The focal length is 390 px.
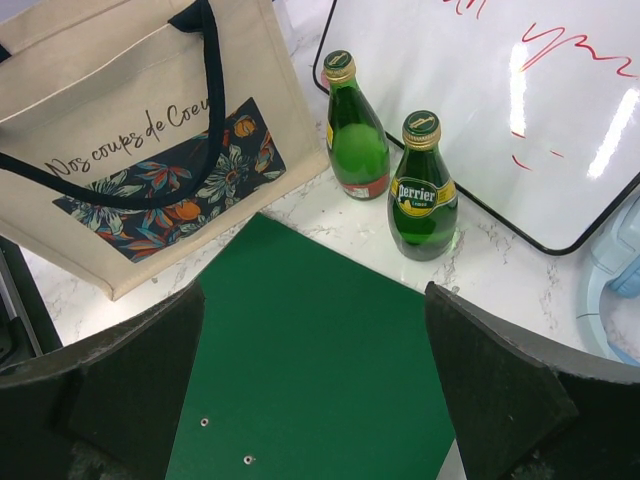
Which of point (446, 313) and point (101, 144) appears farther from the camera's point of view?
point (101, 144)

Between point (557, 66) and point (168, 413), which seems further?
point (557, 66)

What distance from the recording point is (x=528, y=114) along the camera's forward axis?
14.62 inches

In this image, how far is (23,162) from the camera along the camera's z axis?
31.6 cm

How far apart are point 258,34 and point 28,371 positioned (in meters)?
0.344

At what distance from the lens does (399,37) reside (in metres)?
0.459

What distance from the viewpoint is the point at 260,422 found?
0.342 meters

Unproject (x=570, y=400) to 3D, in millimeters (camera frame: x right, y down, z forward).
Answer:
(42, 27, 65)

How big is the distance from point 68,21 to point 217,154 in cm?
20.5

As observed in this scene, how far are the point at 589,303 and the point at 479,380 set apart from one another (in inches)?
11.83

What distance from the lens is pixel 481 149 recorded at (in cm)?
41.1

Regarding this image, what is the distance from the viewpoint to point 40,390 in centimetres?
6.2

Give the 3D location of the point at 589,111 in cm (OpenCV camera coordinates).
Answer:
(23.5, -11.2, 33.5)

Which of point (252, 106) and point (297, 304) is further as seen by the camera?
point (297, 304)

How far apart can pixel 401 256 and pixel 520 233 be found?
0.124 meters

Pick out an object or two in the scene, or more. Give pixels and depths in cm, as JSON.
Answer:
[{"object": "green binder", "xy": [311, 371], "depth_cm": 37.0}]

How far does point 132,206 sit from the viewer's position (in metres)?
0.377

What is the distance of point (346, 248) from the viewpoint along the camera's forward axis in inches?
18.26
